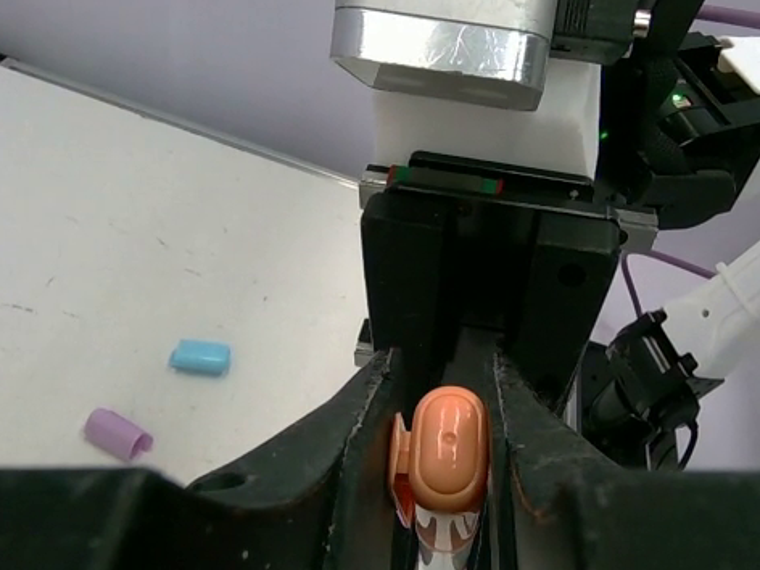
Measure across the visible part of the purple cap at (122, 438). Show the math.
Physical size ≈ 4.6 cm
Edges: (87, 419), (147, 452)
Size in the image = sqrt((147 - 87)^2 + (452 - 419)^2) = 68 px
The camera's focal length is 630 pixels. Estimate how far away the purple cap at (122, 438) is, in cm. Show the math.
Distance = focal length * physical size / size in the image = 630 * 4.6 / 68 = 42.6 cm
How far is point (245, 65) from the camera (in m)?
0.69
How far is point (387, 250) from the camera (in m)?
0.16
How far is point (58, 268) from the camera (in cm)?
53.3
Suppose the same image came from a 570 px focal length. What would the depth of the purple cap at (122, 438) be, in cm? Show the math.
Distance = focal length * physical size / size in the image = 570 * 4.6 / 68 = 38.6 cm
